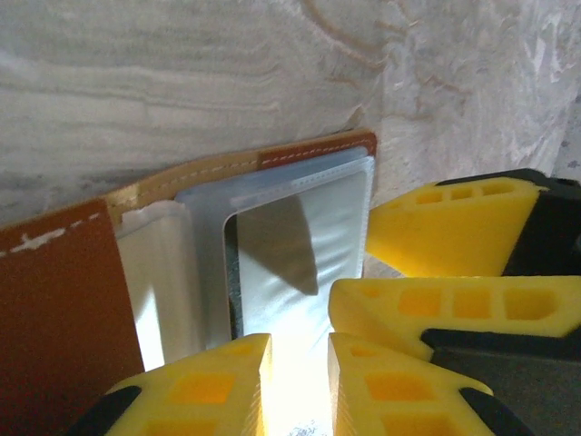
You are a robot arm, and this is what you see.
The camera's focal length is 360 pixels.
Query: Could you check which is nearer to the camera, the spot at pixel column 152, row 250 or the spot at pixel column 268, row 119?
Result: the spot at pixel column 152, row 250
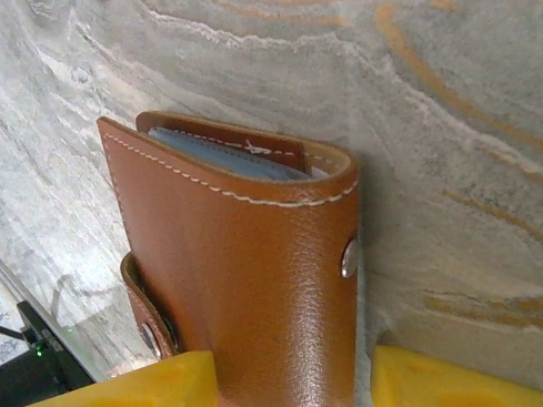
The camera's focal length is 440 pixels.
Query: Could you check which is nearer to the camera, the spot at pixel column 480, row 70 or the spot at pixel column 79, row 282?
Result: the spot at pixel column 480, row 70
